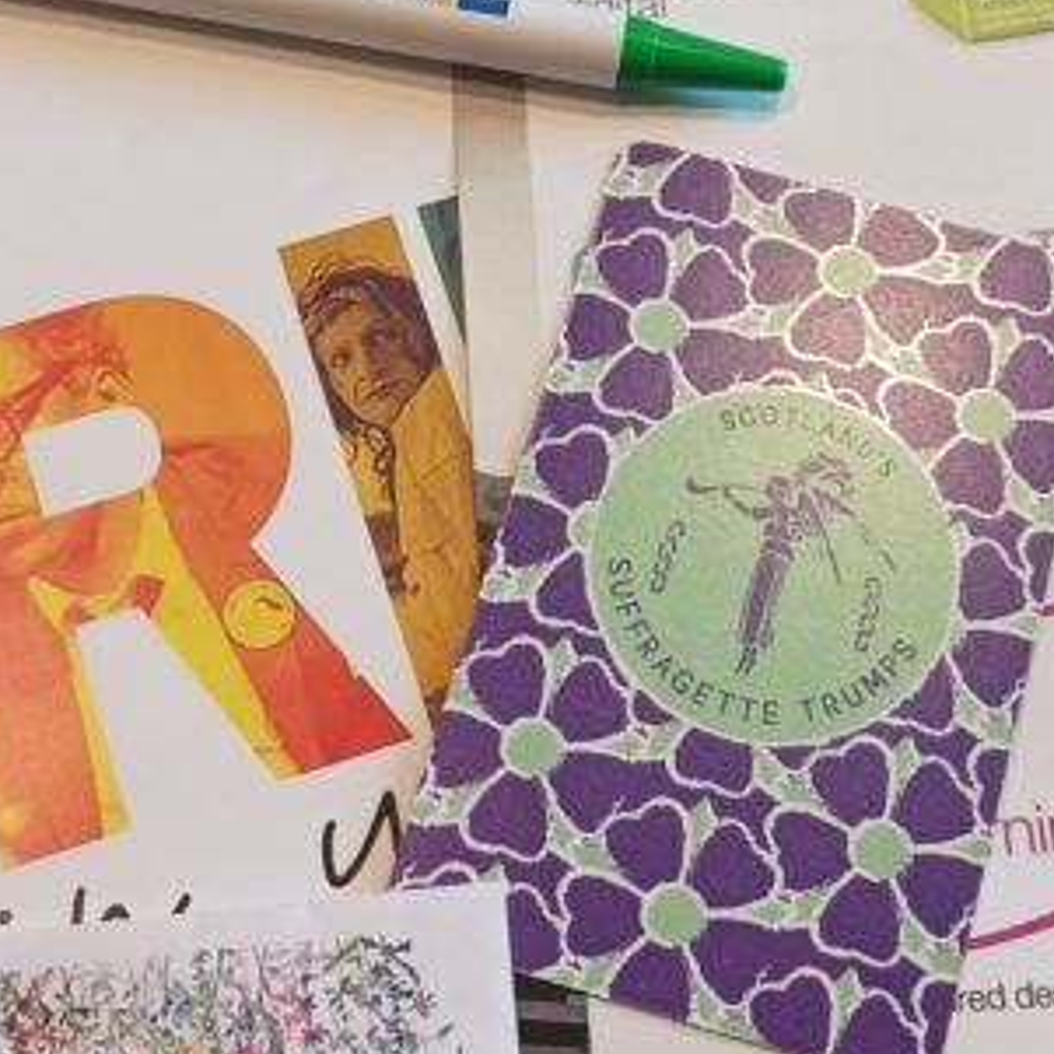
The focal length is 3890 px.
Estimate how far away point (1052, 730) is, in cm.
42.8
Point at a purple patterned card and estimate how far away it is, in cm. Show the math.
Position in the image: (765, 607)
Endpoints: (688, 1017), (845, 201)
Apparent span = √((845 - 688)² + (1017 - 201)²) = 831 px
Actual span ≈ 9.2 cm
Distance from the camera = focal length × actual span / apparent span = 3890 × 9.2 / 831 = 43.1 cm
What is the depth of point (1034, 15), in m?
0.461
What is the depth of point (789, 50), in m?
0.458
